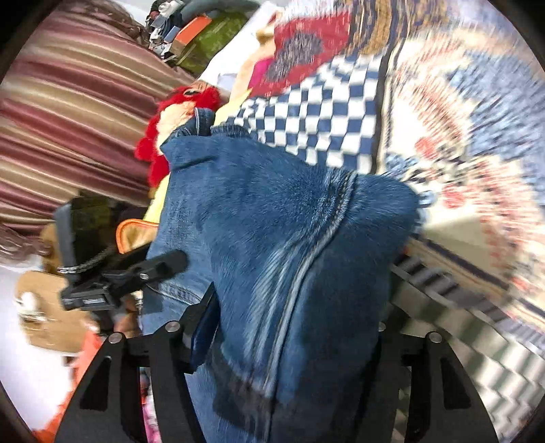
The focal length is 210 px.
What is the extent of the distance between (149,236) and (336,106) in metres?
0.30

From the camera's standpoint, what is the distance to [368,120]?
0.383ft

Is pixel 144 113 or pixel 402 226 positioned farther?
pixel 144 113

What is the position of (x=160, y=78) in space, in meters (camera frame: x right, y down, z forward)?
(-0.832, -1.106, 1.042)

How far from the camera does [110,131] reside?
101.7 cm

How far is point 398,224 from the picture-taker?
2.61 inches

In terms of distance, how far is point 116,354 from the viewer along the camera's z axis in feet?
0.16

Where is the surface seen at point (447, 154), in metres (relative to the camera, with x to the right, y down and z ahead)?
(0.083, -0.036, 0.070)

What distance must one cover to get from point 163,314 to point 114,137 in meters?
1.59

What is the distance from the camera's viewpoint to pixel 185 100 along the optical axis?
0.40 m

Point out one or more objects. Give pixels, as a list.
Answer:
- patterned bedspread (460, 143)

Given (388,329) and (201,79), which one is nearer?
(388,329)

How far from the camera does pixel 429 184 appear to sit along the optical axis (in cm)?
7.5

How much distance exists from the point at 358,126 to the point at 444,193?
80mm

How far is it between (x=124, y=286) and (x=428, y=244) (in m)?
0.18

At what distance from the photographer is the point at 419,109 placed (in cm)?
8.5

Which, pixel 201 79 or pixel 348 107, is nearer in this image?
pixel 348 107

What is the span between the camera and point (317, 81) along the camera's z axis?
0.15m
